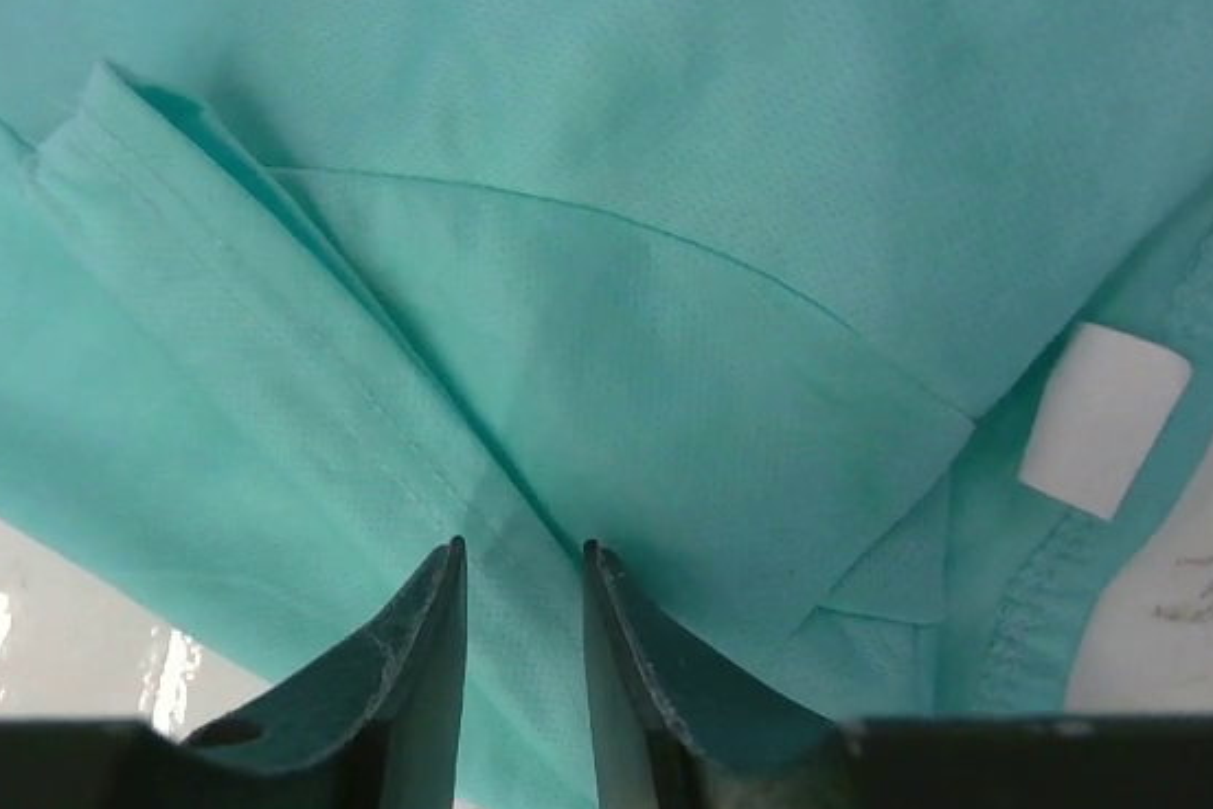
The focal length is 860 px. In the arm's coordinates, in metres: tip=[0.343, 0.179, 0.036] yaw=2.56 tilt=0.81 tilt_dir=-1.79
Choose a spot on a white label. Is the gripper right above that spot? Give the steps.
White label: at (1115, 386)
Spot straight below the gripper: (553, 548)
Error right in the picture ≈ 0.092 m
Error up in the picture ≈ 0.032 m
Picture right, in the arm's axes = (cos(yaw), sin(yaw)) = (cos(2.56), sin(2.56)) = (-0.836, 0.549)
Picture up, in the arm's axes = (-sin(yaw), cos(yaw)) = (-0.549, -0.836)
Move = error right × picture right + error up × picture up = 0.092 × (-0.836, 0.549) + 0.032 × (-0.549, -0.836) = (-0.094, 0.024) m
Target = tip + move = (0.343, 0.179) + (-0.094, 0.024) = (0.249, 0.203) m
Length of the move = √((-0.094)² + 0.024²) = 0.097 m
Lined up (within 0.02 m)? 0.097 ≥ 0.02, so no
